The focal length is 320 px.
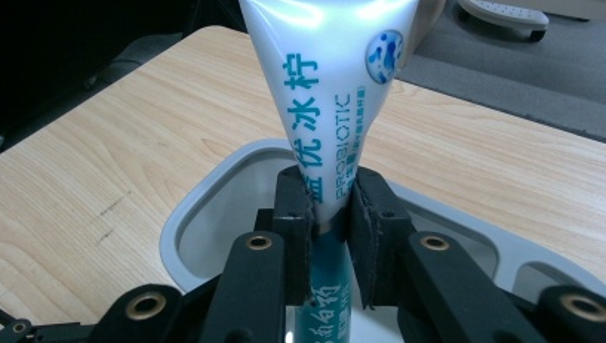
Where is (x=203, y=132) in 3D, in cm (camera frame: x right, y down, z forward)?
(-9.9, -3.9, 32.0)

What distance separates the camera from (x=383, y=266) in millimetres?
76

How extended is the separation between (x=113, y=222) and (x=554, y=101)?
149.6 centimetres

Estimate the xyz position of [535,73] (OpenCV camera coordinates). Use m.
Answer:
(0.962, -0.408, 1.334)

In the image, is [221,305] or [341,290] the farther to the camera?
[341,290]

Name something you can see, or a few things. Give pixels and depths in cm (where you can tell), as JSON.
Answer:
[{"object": "white-and-teal tube", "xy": [322, 105]}, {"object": "grey-white holder", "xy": [208, 194], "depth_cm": 13.6}]

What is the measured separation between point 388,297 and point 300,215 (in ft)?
0.098

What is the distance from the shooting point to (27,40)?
40.90 inches

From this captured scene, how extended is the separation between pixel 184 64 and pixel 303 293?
39.1cm

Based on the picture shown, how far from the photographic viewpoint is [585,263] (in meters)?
0.224

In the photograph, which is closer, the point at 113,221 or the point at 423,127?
the point at 113,221

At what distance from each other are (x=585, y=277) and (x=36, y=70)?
148.3cm

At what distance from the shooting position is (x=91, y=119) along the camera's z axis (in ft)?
1.115

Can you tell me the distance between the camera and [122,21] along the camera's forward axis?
1272 millimetres

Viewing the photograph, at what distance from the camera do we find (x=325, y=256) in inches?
3.70

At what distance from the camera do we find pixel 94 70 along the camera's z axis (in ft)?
4.202

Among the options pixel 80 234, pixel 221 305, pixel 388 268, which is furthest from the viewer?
pixel 80 234

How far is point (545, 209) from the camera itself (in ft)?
0.831
